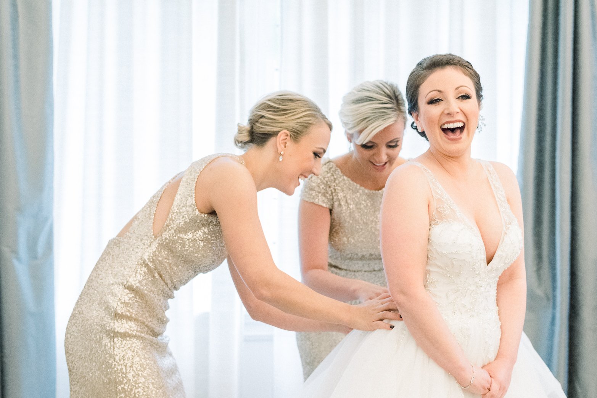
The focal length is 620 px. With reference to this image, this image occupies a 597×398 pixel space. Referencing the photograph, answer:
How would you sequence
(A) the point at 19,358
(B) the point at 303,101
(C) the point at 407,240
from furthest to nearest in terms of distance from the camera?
1. (A) the point at 19,358
2. (B) the point at 303,101
3. (C) the point at 407,240

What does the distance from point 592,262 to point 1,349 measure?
2.64 m

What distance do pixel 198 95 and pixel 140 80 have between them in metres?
0.27

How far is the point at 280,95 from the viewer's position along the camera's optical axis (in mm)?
1761

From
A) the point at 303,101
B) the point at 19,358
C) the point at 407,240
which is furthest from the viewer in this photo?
the point at 19,358

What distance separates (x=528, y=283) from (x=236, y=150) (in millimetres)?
1496

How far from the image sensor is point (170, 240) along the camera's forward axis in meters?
1.63

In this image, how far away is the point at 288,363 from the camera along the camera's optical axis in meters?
2.90

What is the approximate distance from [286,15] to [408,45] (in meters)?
0.60

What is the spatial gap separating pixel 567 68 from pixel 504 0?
1.62 ft

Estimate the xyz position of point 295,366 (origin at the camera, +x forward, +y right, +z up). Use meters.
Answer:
(2.91, -0.01, -0.79)

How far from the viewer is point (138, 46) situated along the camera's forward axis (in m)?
2.89

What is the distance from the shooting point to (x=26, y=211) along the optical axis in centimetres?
269

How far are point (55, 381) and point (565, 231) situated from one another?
2.39m

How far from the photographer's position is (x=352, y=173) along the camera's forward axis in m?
2.21

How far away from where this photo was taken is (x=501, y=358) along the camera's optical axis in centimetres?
154

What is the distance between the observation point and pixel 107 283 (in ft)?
5.40

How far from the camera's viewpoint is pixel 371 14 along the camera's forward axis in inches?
115

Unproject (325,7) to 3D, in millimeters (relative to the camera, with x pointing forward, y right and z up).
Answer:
(2878, 124, 889)

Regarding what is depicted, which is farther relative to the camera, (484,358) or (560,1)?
(560,1)

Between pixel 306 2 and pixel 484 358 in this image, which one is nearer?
pixel 484 358

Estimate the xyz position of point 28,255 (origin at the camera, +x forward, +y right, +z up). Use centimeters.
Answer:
(270, -118, -25)

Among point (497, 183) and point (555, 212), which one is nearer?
point (497, 183)
